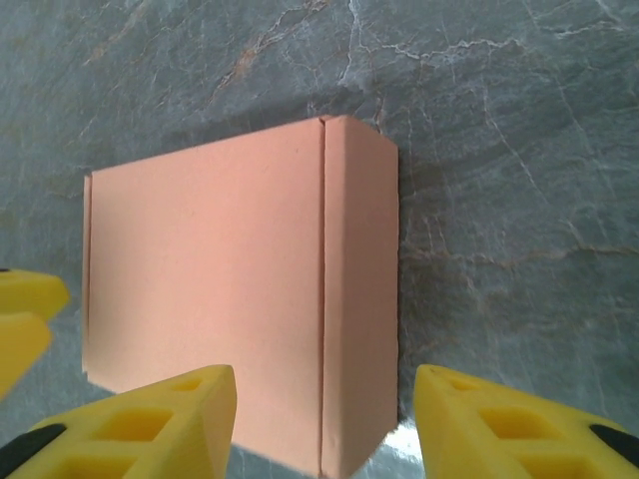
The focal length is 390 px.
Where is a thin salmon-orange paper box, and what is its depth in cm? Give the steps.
Position in the image: (243, 251)
Edges: (239, 446), (241, 136)
Apparent size = √((241 - 239)² + (446 - 136)²) = 310 px
Actual size ≈ 10.1 cm
Distance from the camera = focal length × actual size / apparent size = 390 × 10.1 / 310 = 12.7 cm
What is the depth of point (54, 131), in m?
0.326
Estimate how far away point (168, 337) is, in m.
0.150
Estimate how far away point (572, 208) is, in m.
0.110
